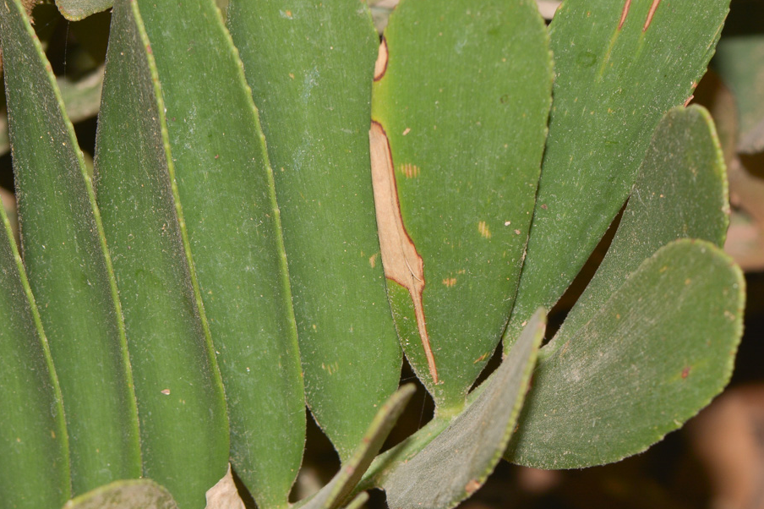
What distance is the tan scar on leaf at (396, 234) from the camera at?
=> The tan scar on leaf at (396, 234) sits about 264 mm away.
How far off is the green leaflet at (225, 216) from whoever took this picture?
=> About 262 mm from the camera.
Compare the spot at pixel (738, 130) with the spot at pixel (99, 435): which one is closer to the camera?
=> It's the spot at pixel (99, 435).
Find the distance between the spot at pixel (636, 136) and the camera.
=> Its depth is about 258 mm.
Along the viewing direction, how far away is the spot at pixel (678, 362)?
=> I'd say 229 mm.
